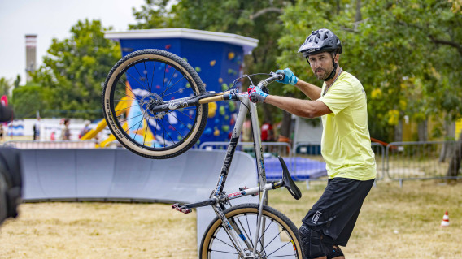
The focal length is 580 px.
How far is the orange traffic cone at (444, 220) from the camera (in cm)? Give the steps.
Edge pixels: (446, 211), (443, 227)
Actual span ≈ 31.2 cm
Apparent span = √((446 − 443)² + (227 − 211)²) = 16 px
Depth = focal length × actual span ÷ apparent span = 580 × 31.2 ÷ 16 = 1131.0 cm
